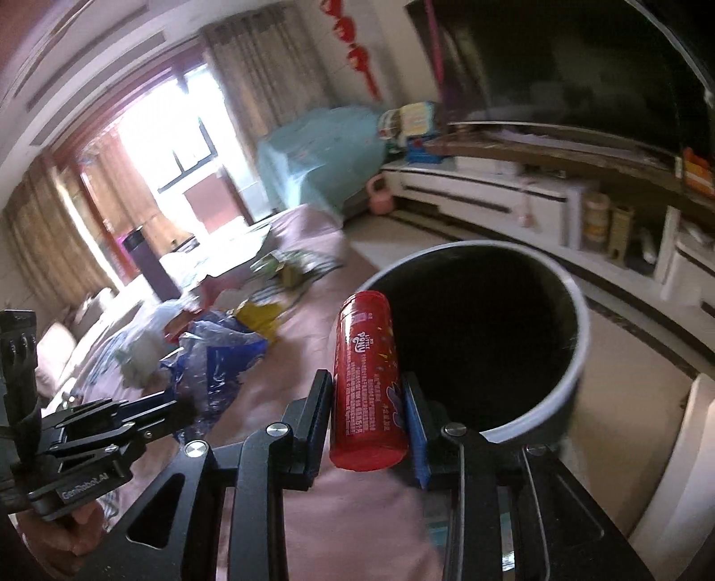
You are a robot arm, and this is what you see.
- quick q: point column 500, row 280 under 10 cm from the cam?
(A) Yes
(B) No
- B
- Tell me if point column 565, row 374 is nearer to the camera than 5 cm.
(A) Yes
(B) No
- B
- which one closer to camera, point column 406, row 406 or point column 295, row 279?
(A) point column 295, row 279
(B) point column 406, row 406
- B
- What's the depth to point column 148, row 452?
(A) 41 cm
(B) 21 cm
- B
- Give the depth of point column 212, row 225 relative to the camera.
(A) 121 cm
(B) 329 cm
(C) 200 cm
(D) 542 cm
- B
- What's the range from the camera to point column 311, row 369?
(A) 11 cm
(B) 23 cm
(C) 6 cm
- B
